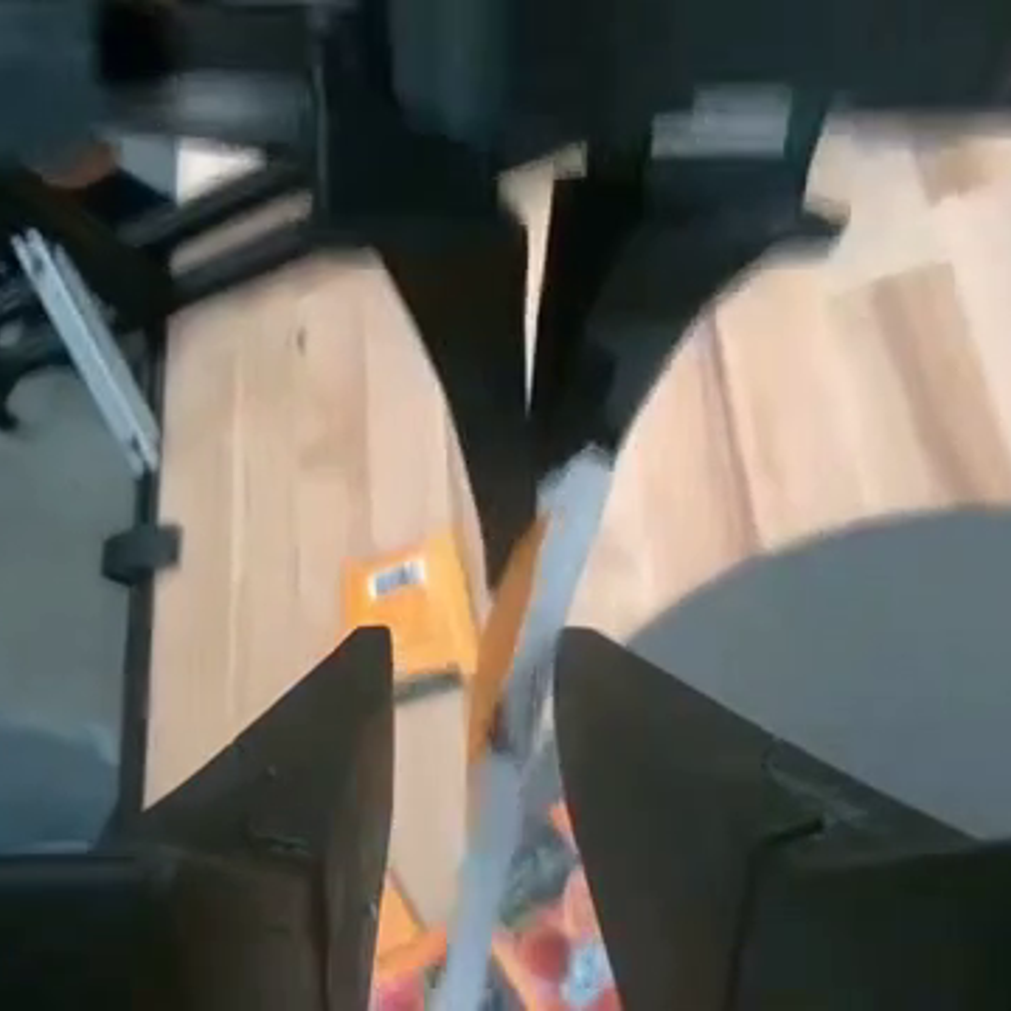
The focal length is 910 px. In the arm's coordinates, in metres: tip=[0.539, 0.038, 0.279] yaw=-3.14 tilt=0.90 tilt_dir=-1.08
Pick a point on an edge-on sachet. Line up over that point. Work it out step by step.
Edge-on sachet: pixel (520, 608)
Where the gripper would land: (813, 825)
Offset right in the picture ≈ -0.009 m
Offset up in the picture ≈ 0.018 m
Picture right, in the arm's axes = (cos(yaw), sin(yaw)) = (cos(-3.14), sin(-3.14)) = (-1.000, -0.002)
Picture up, in the arm's axes = (-sin(yaw), cos(yaw)) = (0.002, -1.000)
Move = offset right * picture right + offset up * picture up = -0.009 * (-1.000, -0.002) + 0.018 * (0.002, -1.000) = (0.009, -0.018) m
Target = tip + move = (0.539, 0.038) + (0.009, -0.018) = (0.548, 0.020) m
Distance to move = sqrt(0.009^2 + (-0.018)^2) = 0.02012 m
Lined up before moving (within 0.02 m)? 0.02012 >= 0.02, so no
